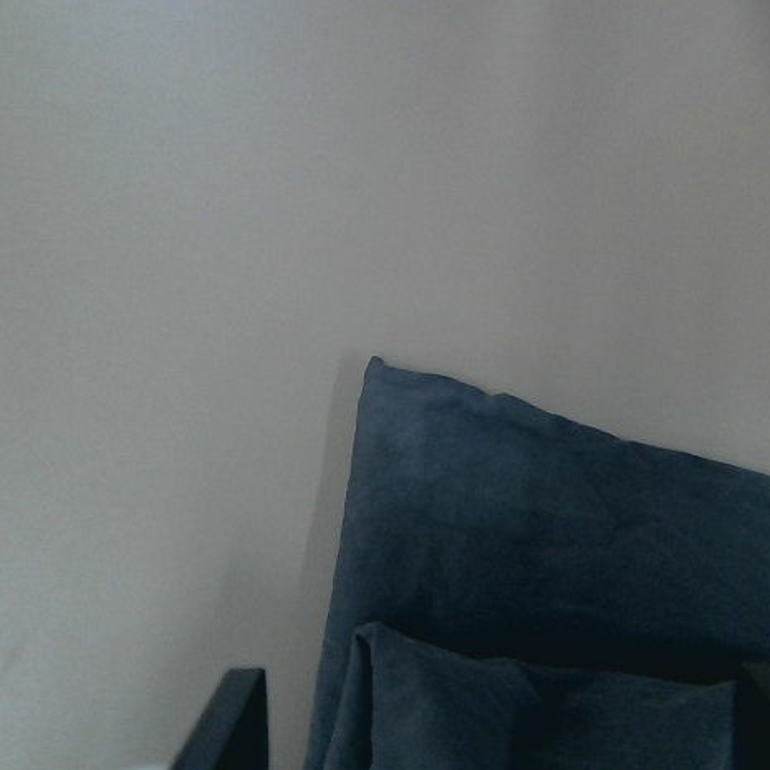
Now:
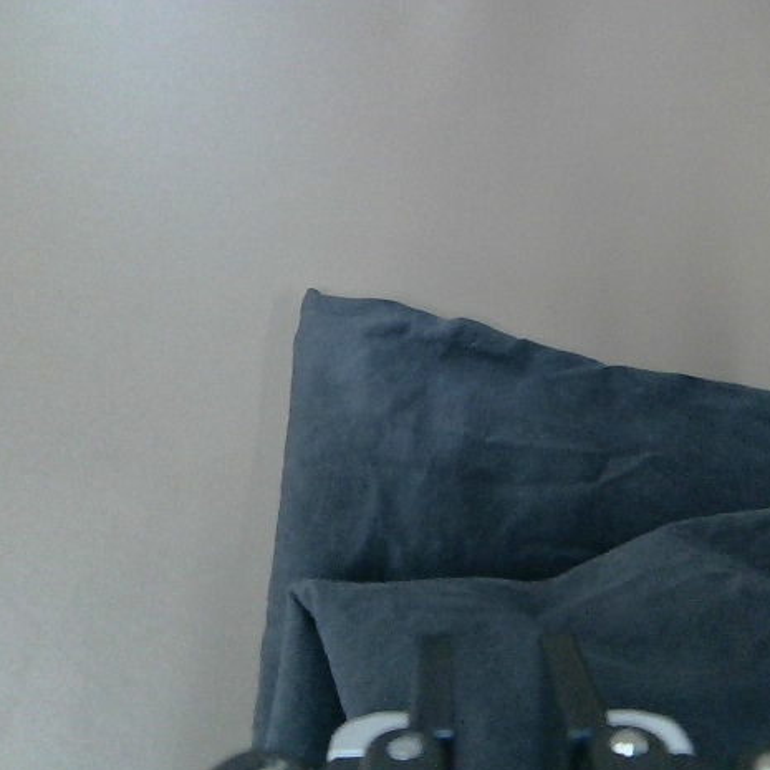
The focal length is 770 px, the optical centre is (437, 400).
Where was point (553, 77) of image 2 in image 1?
[603, 160]
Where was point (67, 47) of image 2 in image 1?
[161, 88]
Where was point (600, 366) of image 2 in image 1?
[617, 442]
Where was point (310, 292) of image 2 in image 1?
[374, 360]
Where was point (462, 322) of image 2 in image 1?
[506, 397]
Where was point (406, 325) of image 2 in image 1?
[458, 400]
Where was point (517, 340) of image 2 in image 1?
[550, 415]
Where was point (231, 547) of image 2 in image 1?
[294, 586]
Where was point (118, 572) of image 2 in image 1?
[197, 602]
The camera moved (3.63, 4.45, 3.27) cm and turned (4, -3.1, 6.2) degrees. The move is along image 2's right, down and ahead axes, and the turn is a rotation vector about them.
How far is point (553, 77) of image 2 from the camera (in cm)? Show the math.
In image 1: (603, 160)
Lens distortion: small
Without the rotation = (603, 160) rotated by (-4, 3.1, -6.2) degrees = (619, 197)
Disparity in y = 197 − 77 = 120 px
Pixels from centre = 197 − 400 = -203 px
Depth = (focal length × move down − pixels from centre × move ahead) / disparity = (770 × 4.45 − (-203) × 3.27) / 120 = (3426.5 − (-663.81)) / 120 = 4090.31 / 120 = 34.1 cm
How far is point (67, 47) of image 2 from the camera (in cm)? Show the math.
In image 1: (161, 88)
Lens distortion: small
Without the rotation = (161, 88) rotated by (-4, 3.1, -6.2) degrees = (185, 182)
Disparity in y = 182 − 47 = 135 px
Pixels from centre = 182 − 400 = -218 px
Depth = (focal length × move down − pixels from centre × move ahead) / disparity = (770 × 4.45 − (-218) × 3.27) / 135 = (3426.5 − (-712.86)) / 135 = 4139.36 / 135 = 30.7 cm
